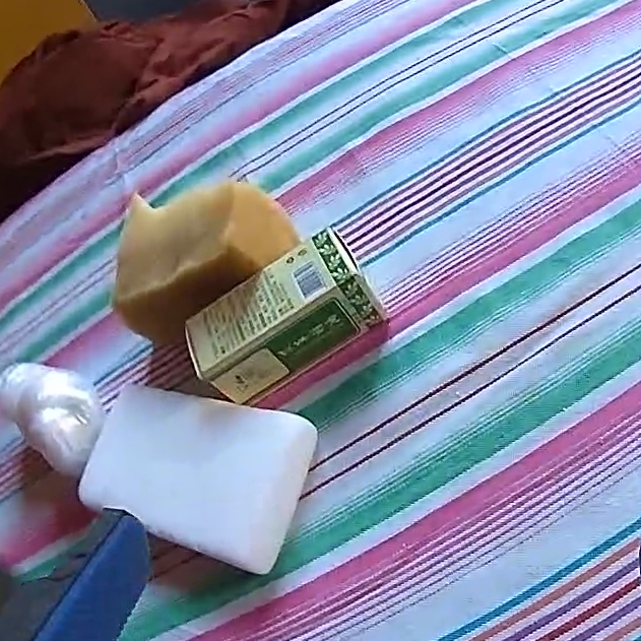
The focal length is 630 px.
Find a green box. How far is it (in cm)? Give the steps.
Position in the image: (284, 323)
Edge pixels: (197, 377), (359, 269)
Apparent span = √((359 − 197)² + (377 − 269)²) = 195 px
Real span ≈ 7.2 cm
Distance from the camera = focal length × real span ÷ apparent span = 630 × 7.2 ÷ 195 = 23.3 cm
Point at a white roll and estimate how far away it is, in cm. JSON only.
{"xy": [48, 410], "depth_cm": 24.1}
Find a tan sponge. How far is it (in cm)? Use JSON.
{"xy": [202, 257], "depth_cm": 23.2}
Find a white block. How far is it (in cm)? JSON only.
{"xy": [202, 488], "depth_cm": 21.3}
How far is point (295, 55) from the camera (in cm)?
37.5
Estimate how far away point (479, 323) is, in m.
0.230
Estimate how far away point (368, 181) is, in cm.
28.9
